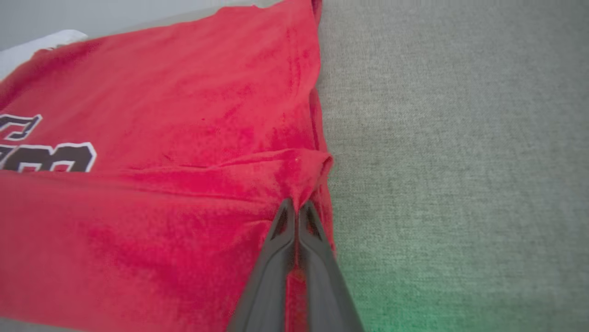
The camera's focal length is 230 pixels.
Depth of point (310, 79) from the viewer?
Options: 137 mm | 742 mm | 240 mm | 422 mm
137 mm
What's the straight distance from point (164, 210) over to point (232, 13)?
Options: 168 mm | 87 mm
168 mm
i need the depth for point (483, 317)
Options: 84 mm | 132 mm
84 mm
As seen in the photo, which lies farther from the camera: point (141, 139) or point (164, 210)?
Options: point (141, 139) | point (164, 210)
point (141, 139)
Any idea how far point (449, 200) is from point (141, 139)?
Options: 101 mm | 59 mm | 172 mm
172 mm
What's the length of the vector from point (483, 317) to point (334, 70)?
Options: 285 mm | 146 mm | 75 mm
146 mm
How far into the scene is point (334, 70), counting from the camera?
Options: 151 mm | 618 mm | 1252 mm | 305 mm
151 mm
